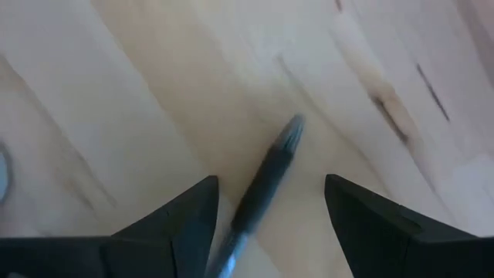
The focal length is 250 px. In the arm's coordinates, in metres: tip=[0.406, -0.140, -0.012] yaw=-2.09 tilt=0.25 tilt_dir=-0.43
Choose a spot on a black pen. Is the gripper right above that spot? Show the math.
Black pen: pixel (259, 193)
Where the gripper would land: (272, 183)
Error right in the image ≈ -0.006 m
Error up in the image ≈ -0.004 m
Image right, in the arm's axes = (cos(yaw), sin(yaw)) = (cos(-2.09), sin(-2.09)) = (-0.496, -0.868)
Image up, in the arm's axes = (-sin(yaw), cos(yaw)) = (0.868, -0.496)
Move = error right × image right + error up × image up = -0.006 × (-0.496, -0.868) + (-0.004) × (0.868, -0.496) = (0.000, 0.007) m
New position = tip + move = (0.406, -0.140) + (0.000, 0.007) = (0.406, -0.133) m
Distance to move = √(0.000² + 0.007²) = 0.007 m
Lined up (within 0.02 m)? 0.007 < 0.02, so yes
